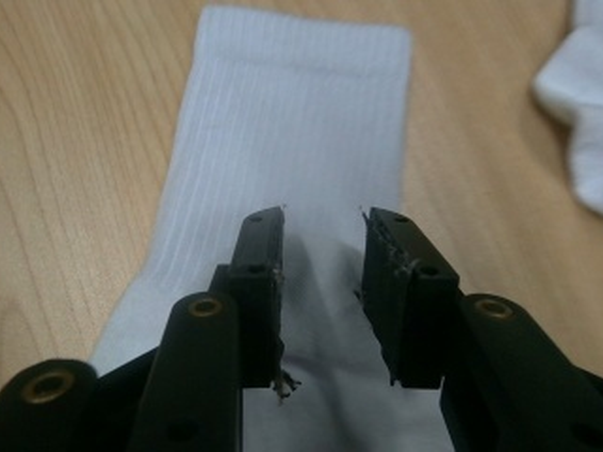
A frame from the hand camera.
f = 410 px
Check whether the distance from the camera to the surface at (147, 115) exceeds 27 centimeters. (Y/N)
N.
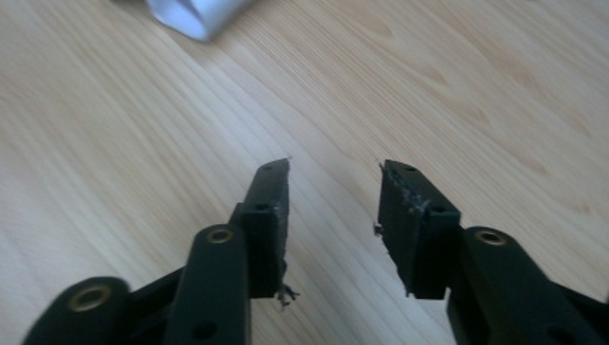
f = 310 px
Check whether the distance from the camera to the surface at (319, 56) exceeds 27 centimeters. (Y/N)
N.
